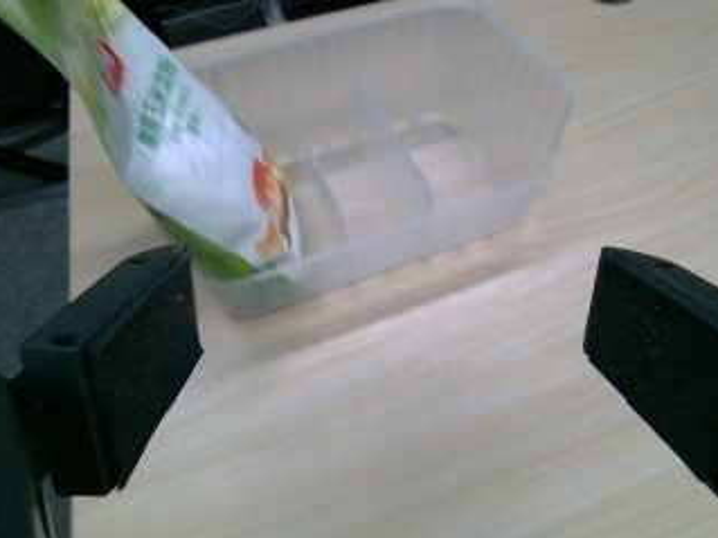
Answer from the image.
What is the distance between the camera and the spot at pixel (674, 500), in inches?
~9.1 inches.

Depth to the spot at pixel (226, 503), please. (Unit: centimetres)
~24.0 centimetres.

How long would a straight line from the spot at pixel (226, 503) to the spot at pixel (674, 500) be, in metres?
~0.216 metres.

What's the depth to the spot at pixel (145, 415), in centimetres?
~8.0 centimetres.

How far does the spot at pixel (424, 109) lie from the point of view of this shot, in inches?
~15.1 inches.

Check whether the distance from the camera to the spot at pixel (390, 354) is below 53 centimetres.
Yes.

